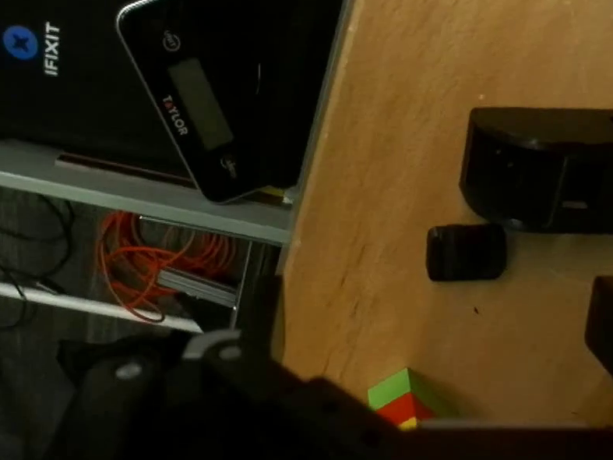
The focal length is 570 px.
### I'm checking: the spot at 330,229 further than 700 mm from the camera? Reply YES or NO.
NO.

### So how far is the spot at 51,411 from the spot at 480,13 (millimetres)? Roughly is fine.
1910 mm.

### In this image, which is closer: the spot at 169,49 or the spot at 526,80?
The spot at 526,80.

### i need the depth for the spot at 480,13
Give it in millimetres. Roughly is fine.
247 mm.

